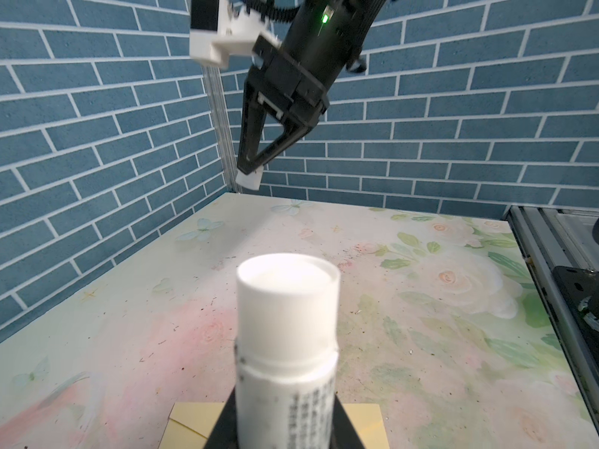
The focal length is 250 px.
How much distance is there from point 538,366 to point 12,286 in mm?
738

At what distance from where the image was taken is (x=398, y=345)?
31.2 centimetres

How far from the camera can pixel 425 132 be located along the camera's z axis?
0.581m

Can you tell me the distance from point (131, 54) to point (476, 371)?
754mm

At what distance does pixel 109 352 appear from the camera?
32.0cm

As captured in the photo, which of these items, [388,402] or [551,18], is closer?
[388,402]

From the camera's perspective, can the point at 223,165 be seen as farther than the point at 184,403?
Yes

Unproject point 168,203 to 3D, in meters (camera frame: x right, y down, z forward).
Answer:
(-0.339, -0.048, 0.625)

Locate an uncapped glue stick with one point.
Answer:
(286, 350)

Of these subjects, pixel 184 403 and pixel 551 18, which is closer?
pixel 184 403

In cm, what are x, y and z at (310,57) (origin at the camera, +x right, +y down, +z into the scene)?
(0.8, -13.0, 22.4)

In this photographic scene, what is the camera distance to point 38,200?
1.286ft

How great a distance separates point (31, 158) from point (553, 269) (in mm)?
827

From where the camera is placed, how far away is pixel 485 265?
431 mm

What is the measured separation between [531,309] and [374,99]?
45.5 centimetres

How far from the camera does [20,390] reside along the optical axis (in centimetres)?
27.8

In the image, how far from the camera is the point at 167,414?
25.1 cm

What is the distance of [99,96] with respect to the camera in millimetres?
465
